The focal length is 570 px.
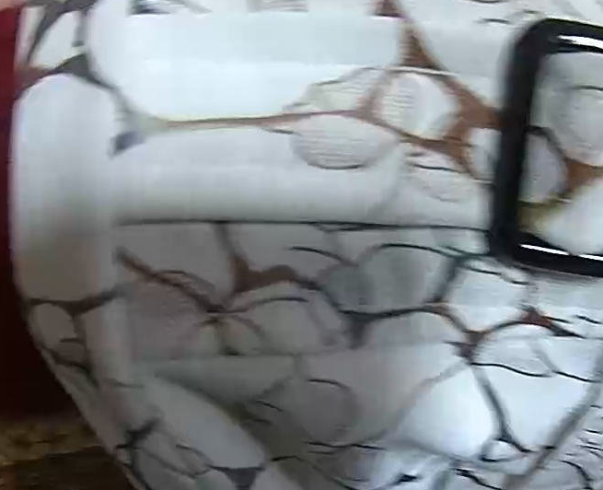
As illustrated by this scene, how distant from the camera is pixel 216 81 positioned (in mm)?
68

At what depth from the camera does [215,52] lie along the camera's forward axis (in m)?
0.07

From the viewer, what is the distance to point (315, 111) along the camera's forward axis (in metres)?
0.07

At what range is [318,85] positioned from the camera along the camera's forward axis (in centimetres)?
6.8

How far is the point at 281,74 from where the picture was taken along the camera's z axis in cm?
6.8

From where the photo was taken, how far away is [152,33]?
67 millimetres

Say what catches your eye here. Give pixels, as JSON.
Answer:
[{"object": "black rectangular buckle", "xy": [584, 150]}]
